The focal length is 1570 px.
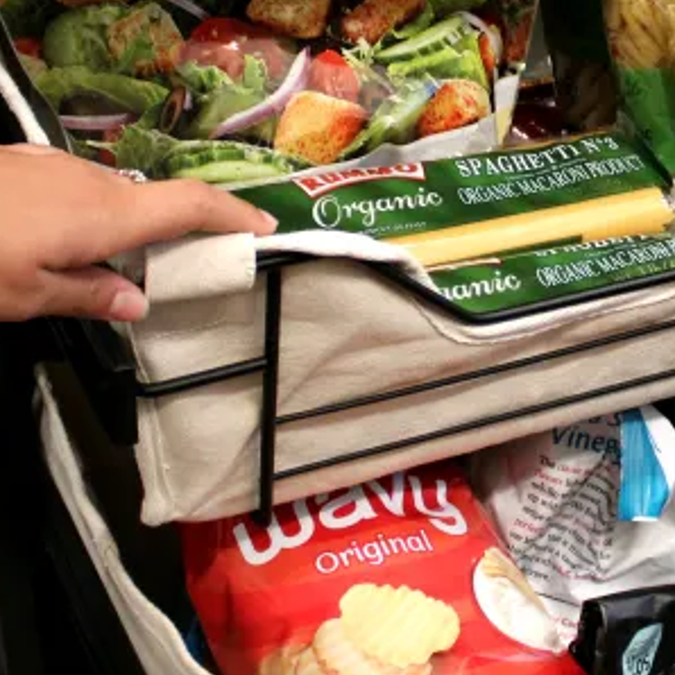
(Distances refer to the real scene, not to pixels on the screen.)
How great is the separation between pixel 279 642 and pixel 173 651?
3.8 inches

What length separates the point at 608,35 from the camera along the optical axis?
0.92 meters

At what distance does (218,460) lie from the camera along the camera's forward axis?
2.46ft

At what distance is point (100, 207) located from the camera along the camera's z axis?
64cm

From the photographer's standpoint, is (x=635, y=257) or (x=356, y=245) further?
(x=635, y=257)

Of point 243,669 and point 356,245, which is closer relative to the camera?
point 356,245

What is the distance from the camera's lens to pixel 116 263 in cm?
71

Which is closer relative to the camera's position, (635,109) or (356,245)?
(356,245)

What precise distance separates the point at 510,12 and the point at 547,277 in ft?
0.74

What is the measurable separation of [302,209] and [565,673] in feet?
0.93

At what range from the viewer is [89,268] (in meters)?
0.65

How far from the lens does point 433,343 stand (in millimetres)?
751

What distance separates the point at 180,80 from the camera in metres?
0.81

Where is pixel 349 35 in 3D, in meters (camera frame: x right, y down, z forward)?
(0.01, -0.17, 0.86)

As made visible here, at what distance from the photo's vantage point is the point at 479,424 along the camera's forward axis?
0.81 meters

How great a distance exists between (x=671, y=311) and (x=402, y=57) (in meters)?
0.20

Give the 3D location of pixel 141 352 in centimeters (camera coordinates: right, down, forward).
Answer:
(-9, 1, 70)

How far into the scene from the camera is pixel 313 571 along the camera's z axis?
0.84m

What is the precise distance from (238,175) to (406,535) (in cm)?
22

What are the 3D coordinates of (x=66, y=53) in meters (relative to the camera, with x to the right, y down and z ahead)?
(-0.14, -0.15, 0.82)

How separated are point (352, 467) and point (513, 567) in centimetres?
14
